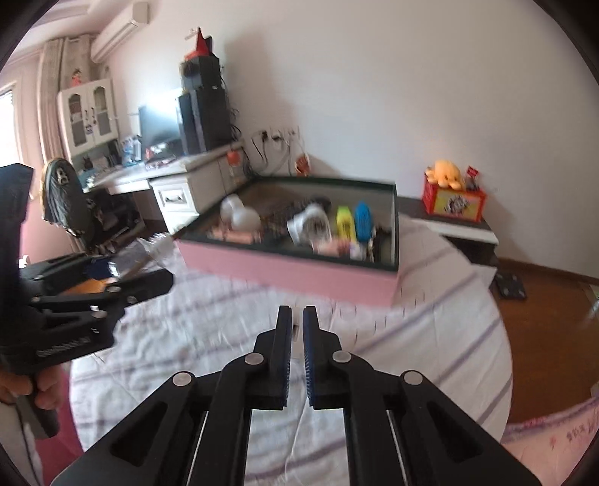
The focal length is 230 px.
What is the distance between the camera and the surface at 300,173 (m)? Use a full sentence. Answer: The surface at 300,173 lies at roughly 1.259 m from the camera.
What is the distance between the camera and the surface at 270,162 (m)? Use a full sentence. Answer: The surface at 270,162 lies at roughly 1.391 m from the camera.
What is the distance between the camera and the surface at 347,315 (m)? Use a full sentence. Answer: The surface at 347,315 lies at roughly 0.226 m from the camera.
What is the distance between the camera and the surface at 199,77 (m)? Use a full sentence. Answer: The surface at 199,77 lies at roughly 0.936 m from the camera.
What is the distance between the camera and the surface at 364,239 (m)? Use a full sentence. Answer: The surface at 364,239 lies at roughly 0.322 m from the camera.
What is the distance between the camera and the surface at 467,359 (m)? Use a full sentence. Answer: The surface at 467,359 lies at roughly 0.156 m from the camera.
